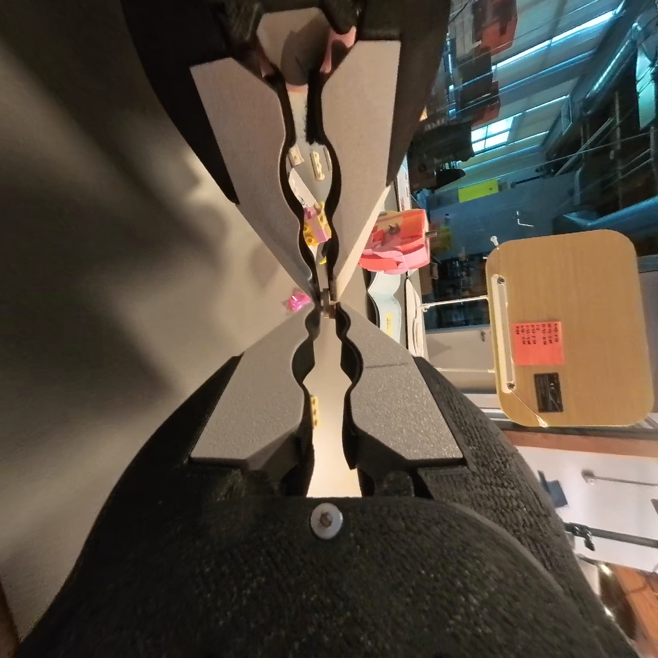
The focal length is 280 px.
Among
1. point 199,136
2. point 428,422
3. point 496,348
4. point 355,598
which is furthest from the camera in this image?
point 496,348

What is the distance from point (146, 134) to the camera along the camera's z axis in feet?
0.389

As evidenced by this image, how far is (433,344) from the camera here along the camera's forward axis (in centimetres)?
414.4

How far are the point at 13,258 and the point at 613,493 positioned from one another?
20.008ft

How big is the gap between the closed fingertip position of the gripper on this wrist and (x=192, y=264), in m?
0.071

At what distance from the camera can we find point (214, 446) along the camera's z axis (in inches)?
2.65

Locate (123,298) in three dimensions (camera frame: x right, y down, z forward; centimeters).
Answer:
(-7.9, -1.2, 10.5)

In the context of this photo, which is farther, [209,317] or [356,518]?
[209,317]

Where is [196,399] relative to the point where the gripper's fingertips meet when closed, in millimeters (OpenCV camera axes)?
(-38, 34, -73)

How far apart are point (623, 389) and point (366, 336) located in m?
0.624

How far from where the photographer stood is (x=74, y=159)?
0.096 metres

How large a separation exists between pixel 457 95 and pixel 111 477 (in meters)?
5.228

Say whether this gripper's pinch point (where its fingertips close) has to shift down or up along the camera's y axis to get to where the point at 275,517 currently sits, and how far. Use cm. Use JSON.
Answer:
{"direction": "down", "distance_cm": 4.8}

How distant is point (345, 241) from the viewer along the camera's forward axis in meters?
0.123

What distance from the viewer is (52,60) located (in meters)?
0.093

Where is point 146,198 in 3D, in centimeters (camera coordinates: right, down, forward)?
(-7.7, -5.5, 11.6)

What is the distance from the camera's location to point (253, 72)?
87 mm

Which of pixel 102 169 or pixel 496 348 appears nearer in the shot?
pixel 102 169

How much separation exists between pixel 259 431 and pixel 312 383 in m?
0.151

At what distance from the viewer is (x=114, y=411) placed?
0.100 m

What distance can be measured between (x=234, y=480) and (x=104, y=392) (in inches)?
2.78

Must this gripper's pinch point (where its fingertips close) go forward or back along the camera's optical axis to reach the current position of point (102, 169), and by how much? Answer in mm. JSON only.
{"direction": "back", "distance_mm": 50}

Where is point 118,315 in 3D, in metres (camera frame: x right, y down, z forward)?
(-0.079, -0.005, 0.104)

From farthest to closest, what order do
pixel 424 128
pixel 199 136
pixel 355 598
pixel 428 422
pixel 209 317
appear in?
pixel 424 128
pixel 209 317
pixel 199 136
pixel 428 422
pixel 355 598

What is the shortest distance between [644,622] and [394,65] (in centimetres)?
701.4

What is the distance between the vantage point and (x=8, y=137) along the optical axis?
82 mm
